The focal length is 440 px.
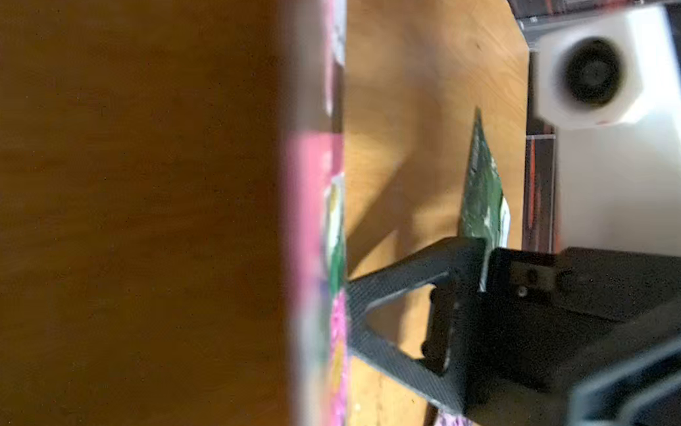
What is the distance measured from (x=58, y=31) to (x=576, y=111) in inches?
5.67

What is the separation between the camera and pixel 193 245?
0.299 feet

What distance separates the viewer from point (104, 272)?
73mm

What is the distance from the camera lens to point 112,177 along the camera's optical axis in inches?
2.90

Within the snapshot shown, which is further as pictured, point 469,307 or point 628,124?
point 469,307

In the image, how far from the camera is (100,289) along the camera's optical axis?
72 mm

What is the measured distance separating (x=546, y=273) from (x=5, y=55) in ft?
0.55

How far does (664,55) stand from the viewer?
133 mm

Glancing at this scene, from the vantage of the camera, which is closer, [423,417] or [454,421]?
[423,417]

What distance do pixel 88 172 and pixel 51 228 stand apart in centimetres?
1.0

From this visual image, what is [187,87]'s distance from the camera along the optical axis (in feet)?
0.29

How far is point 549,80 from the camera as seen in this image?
0.498ft

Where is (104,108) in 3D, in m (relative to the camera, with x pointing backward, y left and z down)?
(-0.071, 0.040, -0.016)

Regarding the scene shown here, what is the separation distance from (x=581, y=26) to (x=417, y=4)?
8.4 centimetres

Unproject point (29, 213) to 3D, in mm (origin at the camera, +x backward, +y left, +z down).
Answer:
(-62, 46, 0)

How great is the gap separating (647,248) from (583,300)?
0.079 ft

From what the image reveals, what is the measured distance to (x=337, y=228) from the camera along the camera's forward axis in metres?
0.14

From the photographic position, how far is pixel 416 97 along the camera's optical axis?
21.3 cm

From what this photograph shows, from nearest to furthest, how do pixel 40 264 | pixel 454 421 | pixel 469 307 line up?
pixel 40 264
pixel 469 307
pixel 454 421

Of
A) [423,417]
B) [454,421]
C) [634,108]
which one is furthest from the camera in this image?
[454,421]

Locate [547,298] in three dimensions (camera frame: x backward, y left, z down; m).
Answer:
(-0.168, -0.075, 0.029)

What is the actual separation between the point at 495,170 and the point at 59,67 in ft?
1.23

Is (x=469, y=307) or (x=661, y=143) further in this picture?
(x=469, y=307)
